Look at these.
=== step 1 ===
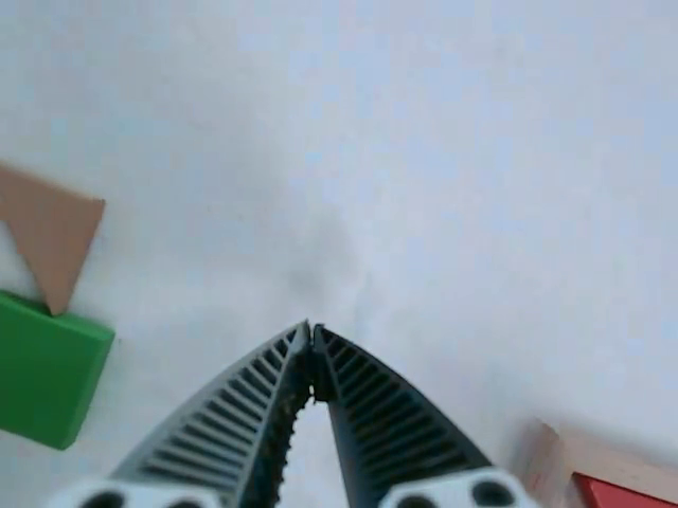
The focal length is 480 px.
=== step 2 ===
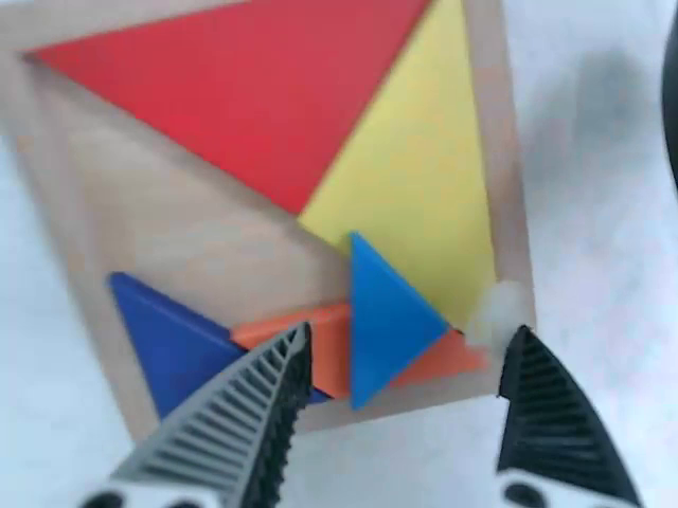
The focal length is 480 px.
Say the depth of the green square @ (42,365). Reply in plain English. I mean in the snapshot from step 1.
Roughly 5.1 inches from the viewpoint.
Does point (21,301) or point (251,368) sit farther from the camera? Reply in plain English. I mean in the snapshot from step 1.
point (21,301)
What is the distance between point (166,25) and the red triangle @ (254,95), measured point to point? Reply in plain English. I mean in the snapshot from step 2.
1.0 inches
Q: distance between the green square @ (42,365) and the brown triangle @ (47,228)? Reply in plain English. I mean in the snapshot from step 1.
That's roughly 1.5 inches.
